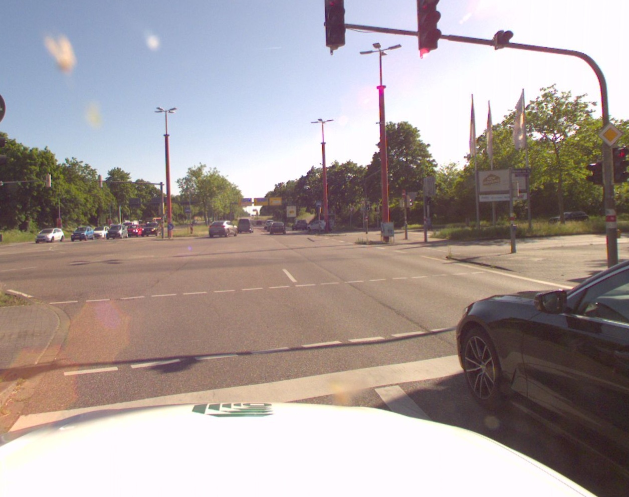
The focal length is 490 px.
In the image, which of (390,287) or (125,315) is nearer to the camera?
(125,315)

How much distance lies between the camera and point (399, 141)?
6623 cm

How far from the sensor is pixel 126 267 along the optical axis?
52.5 feet

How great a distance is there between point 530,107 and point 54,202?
61206mm

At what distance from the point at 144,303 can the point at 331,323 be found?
3863mm

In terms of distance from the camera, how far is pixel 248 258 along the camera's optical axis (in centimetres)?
1988

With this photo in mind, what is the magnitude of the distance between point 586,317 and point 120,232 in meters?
50.1

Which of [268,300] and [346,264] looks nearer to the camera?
[268,300]

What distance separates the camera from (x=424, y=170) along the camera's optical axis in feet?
212

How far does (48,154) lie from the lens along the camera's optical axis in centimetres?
6006

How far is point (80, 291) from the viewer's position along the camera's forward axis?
34.9ft

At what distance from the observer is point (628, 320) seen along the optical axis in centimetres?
334

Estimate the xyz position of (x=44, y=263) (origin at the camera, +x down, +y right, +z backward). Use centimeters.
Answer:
(66, -1099, -1814)

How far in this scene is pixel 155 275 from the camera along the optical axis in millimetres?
13772

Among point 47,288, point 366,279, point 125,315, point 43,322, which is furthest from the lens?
point 366,279

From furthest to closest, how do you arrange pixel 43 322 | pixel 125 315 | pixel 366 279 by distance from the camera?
pixel 366 279, pixel 125 315, pixel 43 322

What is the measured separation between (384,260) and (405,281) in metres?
6.01

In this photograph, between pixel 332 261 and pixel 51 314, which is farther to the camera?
pixel 332 261

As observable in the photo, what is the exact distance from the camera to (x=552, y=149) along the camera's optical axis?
136ft

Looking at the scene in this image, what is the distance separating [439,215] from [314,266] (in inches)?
2190

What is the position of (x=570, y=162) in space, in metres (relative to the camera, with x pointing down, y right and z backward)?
(-6.65, 19.10, -41.44)

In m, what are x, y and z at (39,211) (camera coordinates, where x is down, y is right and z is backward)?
(-5.11, -39.18, -63.16)

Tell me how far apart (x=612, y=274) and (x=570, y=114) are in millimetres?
41161
